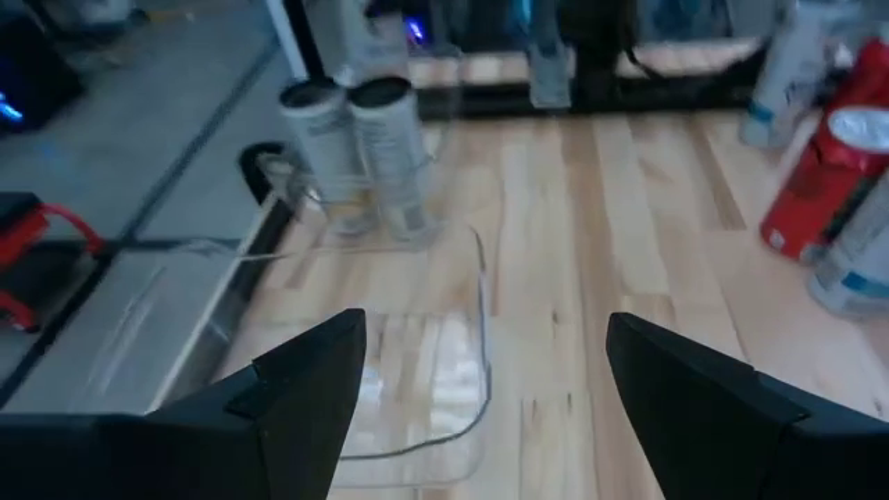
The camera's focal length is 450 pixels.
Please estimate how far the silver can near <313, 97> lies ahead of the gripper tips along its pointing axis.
0.321m
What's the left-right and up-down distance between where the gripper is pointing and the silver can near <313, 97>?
0.131m to the left and 0.050m up
